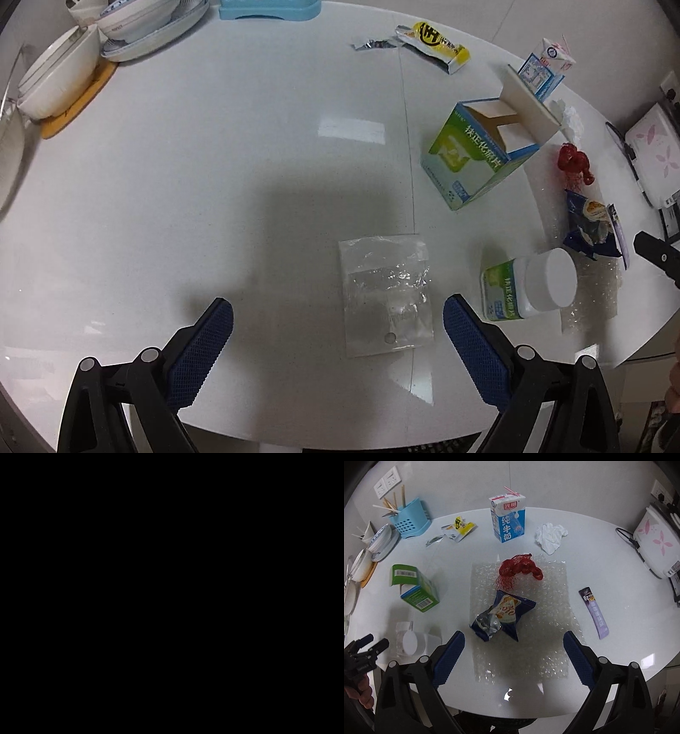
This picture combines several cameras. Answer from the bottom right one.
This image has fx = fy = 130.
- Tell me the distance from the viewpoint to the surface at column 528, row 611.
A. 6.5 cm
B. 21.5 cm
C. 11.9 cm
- B. 21.5 cm
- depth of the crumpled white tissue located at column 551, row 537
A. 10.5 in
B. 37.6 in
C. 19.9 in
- A. 10.5 in
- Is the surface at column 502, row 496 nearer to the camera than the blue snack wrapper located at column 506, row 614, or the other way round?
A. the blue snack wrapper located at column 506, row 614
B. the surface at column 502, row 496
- A. the blue snack wrapper located at column 506, row 614
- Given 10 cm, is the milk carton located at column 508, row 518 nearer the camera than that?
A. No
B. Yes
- A. No
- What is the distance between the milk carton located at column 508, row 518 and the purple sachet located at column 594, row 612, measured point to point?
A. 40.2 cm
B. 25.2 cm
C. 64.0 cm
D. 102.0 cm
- B. 25.2 cm
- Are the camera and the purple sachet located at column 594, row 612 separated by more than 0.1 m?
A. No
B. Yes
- B. Yes
